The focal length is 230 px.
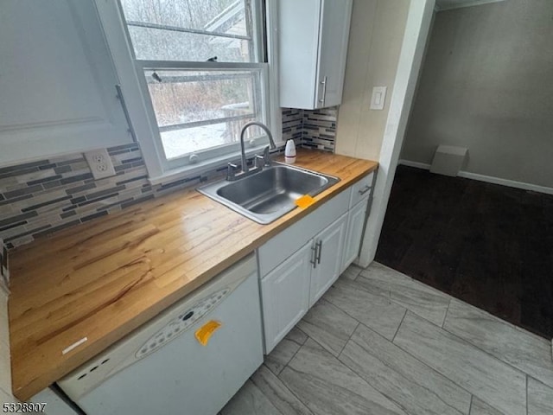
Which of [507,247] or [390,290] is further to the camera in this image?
[507,247]

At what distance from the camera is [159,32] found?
3.37ft

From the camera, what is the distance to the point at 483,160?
338cm

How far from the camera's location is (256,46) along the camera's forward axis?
1.39 m

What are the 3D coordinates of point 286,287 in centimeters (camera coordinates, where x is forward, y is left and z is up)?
(118, -5, -41)

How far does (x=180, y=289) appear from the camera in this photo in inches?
26.1

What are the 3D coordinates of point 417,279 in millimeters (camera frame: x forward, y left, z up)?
(1798, -1095, -559)

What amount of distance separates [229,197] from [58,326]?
87 centimetres

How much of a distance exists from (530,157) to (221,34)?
4.04 meters

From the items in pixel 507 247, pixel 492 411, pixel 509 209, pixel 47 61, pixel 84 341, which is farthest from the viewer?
pixel 509 209

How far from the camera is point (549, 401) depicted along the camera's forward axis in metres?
1.11

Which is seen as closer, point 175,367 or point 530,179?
point 175,367

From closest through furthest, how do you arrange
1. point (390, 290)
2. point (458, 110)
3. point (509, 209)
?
point (390, 290), point (509, 209), point (458, 110)

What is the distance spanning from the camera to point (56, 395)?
1.69 ft

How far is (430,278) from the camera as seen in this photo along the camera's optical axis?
5.91 ft

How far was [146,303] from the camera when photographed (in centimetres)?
62

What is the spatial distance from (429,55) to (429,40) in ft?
0.73

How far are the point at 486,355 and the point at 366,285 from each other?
0.72 metres

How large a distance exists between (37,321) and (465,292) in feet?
7.48

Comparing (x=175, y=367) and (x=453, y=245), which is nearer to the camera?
(x=175, y=367)

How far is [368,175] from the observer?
1.51m

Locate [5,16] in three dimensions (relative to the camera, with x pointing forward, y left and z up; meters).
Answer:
(0.57, 0.67, 0.47)

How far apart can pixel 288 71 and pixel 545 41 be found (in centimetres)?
345
